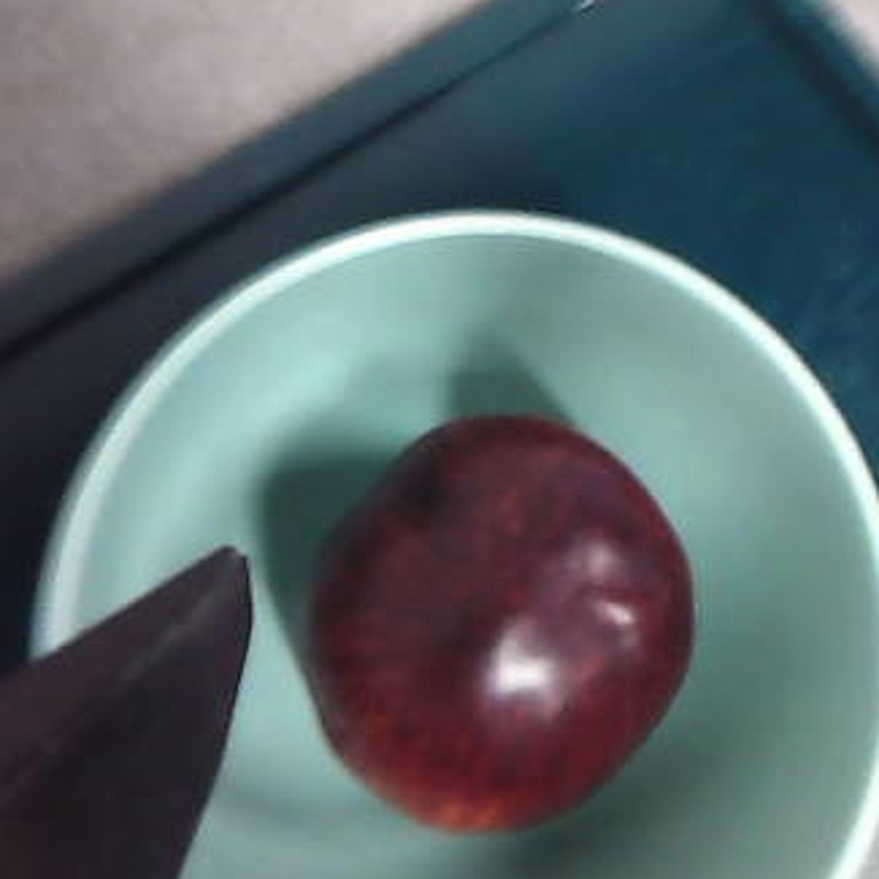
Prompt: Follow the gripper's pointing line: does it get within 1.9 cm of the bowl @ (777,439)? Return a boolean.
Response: False

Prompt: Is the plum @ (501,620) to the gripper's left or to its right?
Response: The answer is left.

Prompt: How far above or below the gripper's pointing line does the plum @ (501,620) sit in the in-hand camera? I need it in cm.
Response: That's 3.5 cm down, gripper frame.

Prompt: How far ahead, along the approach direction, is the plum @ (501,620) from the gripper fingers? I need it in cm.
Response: 4.1 cm ahead.

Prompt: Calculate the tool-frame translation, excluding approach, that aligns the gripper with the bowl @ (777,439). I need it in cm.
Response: Move 2.5 cm right and 2.6 cm down.

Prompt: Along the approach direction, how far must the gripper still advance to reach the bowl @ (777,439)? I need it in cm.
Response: About 7.7 cm along the axis.

